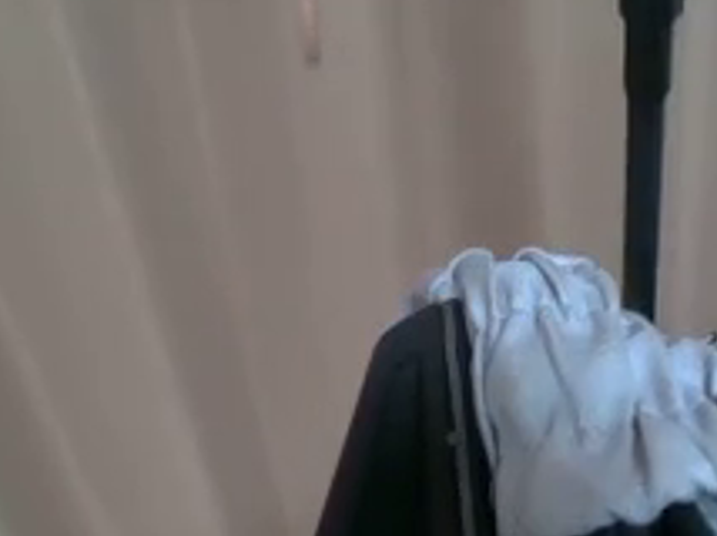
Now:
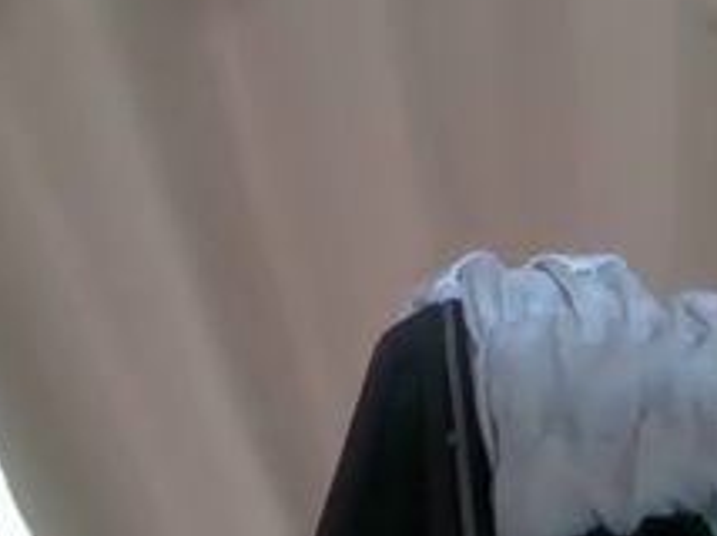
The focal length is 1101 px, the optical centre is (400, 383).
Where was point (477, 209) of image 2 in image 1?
[199, 237]
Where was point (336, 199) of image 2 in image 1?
[46, 236]
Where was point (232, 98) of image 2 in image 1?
out of view
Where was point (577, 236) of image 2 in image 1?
[307, 257]
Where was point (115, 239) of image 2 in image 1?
out of view
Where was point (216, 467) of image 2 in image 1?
out of view
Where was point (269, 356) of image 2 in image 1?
out of view
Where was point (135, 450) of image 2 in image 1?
out of view
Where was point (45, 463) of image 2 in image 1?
out of view
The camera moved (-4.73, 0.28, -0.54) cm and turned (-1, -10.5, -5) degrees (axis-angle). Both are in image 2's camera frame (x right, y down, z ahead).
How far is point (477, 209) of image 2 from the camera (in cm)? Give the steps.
Match in image 1: (199, 237)
Lens distortion: small
Without the rotation = (199, 237) rotated by (1, 10.5, 5) degrees = (417, 212)
Disparity in x = 417 - 477 = -60 px
Pixels from centre = 417 - 400 = 17 px
Depth = (focal length * move right - pixels from centre * move ahead) / disparity = (1101 * (-4.73) - 17 * (-0.54)) / (-60) = (-5207.73 - (-9.18)) / (-60) = -5198.55 / (-60) = 86.6 cm
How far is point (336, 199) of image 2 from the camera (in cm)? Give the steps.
Match in image 1: (46, 236)
Lens distortion: small
Without the rotation = (46, 236) rotated by (1, 10.5, 5) degrees = (272, 202)
Disparity in x = 272 - 336 = -64 px
Pixels from centre = 272 - 400 = -128 px
Depth = (focal length * move right - pixels from centre * move ahead) / disparity = (1101 * (-4.73) - (-128) * (-0.54)) / (-64) = (-5207.73 - 69.12) / (-64) = -5276.85 / (-64) = 82.5 cm
